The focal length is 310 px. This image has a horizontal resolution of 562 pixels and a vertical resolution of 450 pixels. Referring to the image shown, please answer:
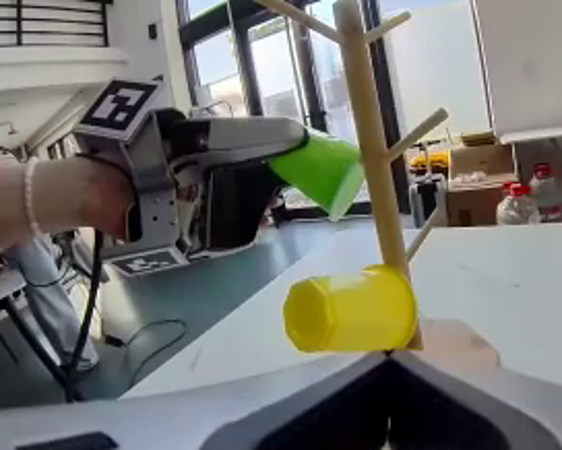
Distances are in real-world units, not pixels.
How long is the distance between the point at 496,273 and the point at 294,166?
1.112 ft

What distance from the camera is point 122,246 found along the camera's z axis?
0.232 metres

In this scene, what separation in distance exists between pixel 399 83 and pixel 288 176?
9.353 feet

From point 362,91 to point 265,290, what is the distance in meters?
0.435

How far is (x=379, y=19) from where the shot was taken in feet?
7.990

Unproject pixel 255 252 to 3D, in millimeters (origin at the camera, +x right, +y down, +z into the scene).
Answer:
(-259, 278, 3249)

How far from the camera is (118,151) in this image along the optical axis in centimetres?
24.3

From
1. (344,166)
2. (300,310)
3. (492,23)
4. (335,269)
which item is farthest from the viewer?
(492,23)

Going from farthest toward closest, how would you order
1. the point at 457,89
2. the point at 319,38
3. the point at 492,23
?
the point at 319,38, the point at 457,89, the point at 492,23

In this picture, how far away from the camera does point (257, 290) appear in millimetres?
2478

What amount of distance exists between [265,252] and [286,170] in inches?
114.76

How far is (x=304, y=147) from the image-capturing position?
0.253 meters

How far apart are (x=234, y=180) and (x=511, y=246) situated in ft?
1.469

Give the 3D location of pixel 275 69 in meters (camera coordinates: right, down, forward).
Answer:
(-0.131, -1.691, 3.262)

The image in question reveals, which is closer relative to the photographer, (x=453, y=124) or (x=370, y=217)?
(x=453, y=124)

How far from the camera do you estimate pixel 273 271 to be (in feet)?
8.844

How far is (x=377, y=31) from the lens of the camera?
209mm

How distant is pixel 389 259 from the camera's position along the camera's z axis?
0.782ft

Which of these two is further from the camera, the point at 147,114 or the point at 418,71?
the point at 418,71

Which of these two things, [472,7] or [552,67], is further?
[472,7]

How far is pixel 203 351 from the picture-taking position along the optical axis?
0.446m

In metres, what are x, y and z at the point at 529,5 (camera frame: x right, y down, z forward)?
(1.766, -1.698, 1.487)

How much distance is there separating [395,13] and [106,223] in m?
3.092
